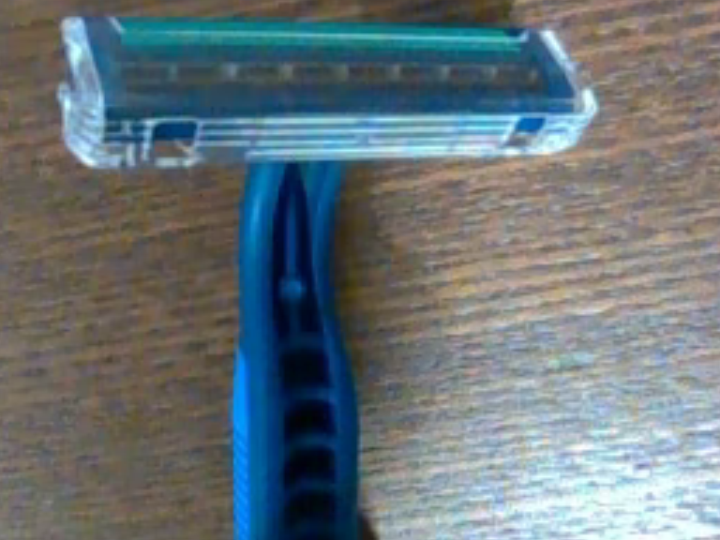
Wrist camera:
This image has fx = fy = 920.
The scene depth at the spot at (667, 367) is 4 inches.
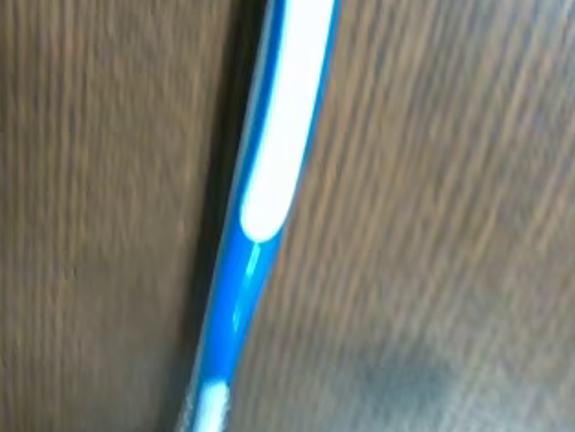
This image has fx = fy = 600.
The scene depth at the spot at (507, 157) is 4 inches.
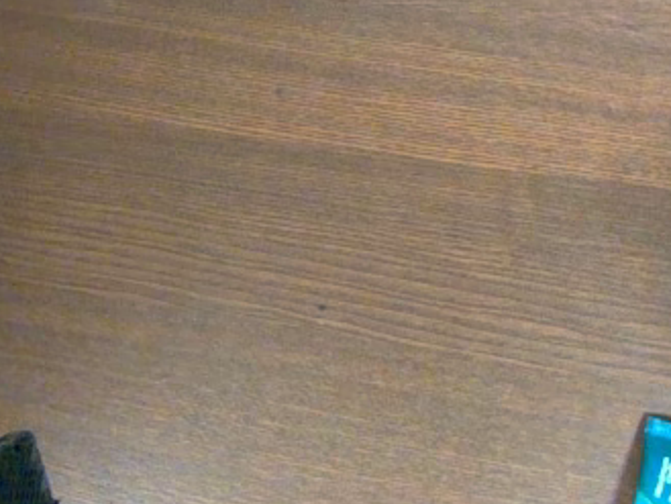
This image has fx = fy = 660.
The scene depth at the spot at (192, 207) is 16 inches.
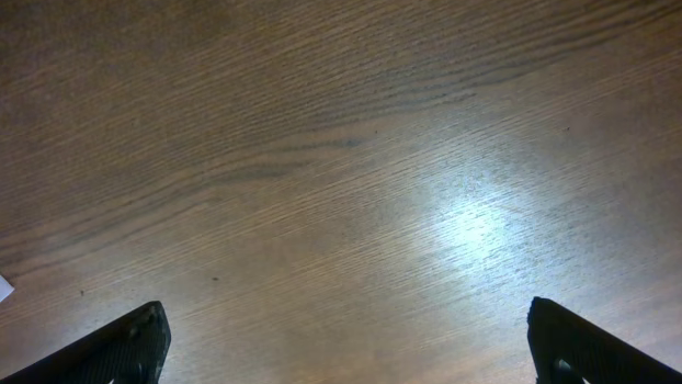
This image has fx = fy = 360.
The scene depth at the spot at (498, 294) is 11 inches.
